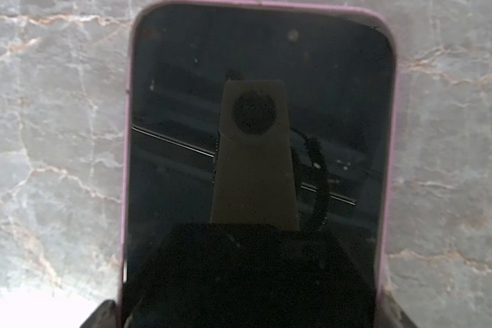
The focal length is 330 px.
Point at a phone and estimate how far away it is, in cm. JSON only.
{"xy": [226, 59], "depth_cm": 9.1}
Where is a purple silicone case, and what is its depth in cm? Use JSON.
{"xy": [361, 15], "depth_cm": 9.5}
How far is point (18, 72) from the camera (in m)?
0.096
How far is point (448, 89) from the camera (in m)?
0.095
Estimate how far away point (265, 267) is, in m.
0.091
